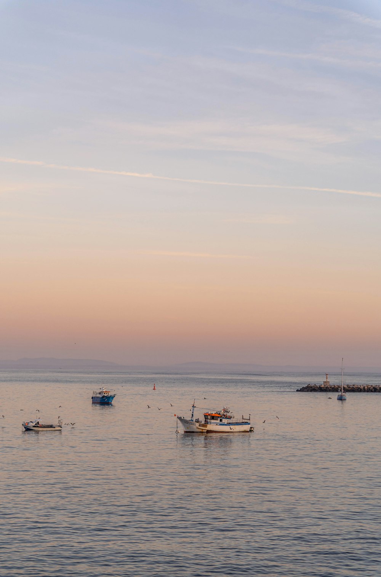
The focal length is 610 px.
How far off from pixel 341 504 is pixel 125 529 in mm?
20981

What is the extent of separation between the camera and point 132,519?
1966 inches

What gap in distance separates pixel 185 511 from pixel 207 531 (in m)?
6.02

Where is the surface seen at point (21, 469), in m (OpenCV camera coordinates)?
(-19.95, 21.32, 71.31)

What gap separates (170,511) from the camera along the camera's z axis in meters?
52.9

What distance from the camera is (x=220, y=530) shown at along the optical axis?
1879 inches

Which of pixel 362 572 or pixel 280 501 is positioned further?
pixel 280 501

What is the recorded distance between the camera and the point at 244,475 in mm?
69750

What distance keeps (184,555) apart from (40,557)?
9847 millimetres

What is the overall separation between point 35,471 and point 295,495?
30.2 metres

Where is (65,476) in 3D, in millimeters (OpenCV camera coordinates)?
(-13799, 20773, 66938)

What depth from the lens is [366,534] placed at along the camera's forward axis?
155 ft

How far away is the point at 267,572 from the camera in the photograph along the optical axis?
129ft

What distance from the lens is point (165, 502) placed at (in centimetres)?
5566

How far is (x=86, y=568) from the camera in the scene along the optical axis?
39.3m

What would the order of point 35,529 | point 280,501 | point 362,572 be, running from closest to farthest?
point 362,572
point 35,529
point 280,501

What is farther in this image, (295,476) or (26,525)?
(295,476)

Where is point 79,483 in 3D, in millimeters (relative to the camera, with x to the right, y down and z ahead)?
(-11628, 20315, 63156)

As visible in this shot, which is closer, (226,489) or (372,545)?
(372,545)

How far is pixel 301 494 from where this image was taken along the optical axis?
194 ft

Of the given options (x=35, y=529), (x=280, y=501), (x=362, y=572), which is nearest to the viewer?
(x=362, y=572)

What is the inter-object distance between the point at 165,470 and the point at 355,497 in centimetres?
2300

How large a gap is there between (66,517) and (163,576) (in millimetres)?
14390
